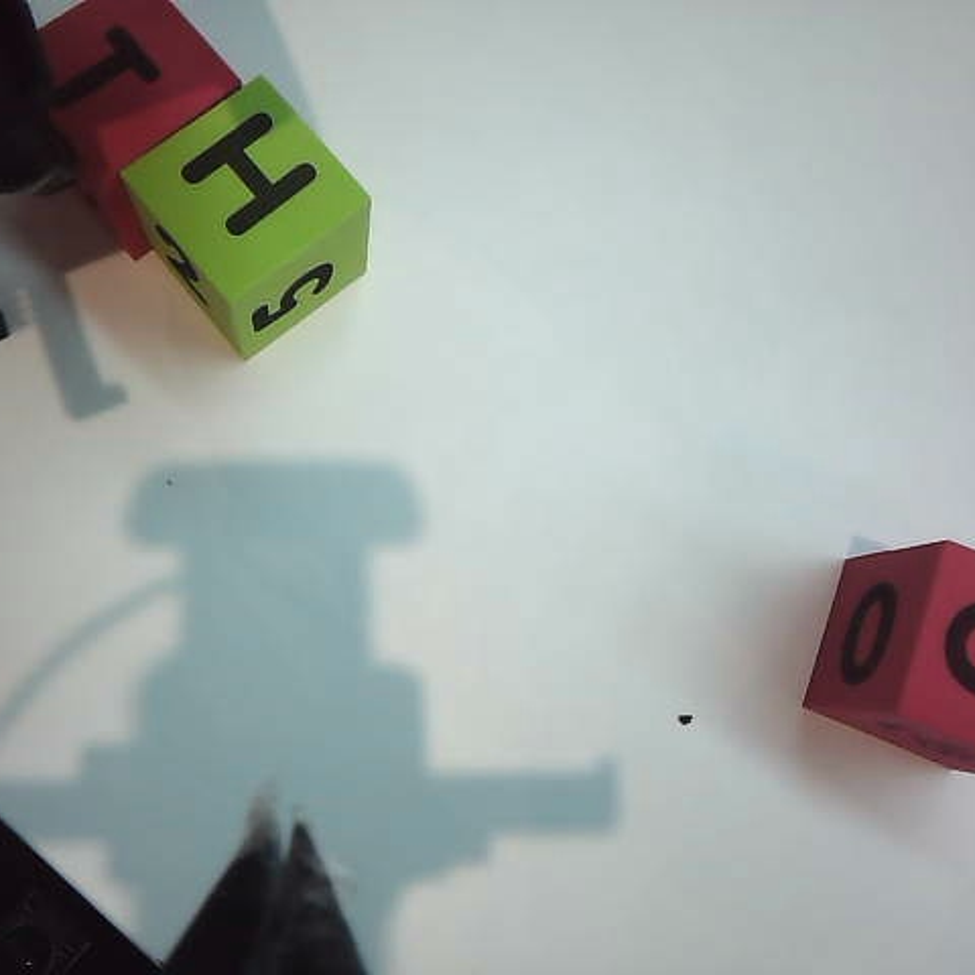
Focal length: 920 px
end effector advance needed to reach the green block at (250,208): 7.9 inches.
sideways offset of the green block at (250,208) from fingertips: Left 1.1 inches.
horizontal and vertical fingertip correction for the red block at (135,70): Left 2.5 inches and up 1.7 inches.
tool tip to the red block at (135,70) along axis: 9.0 inches.
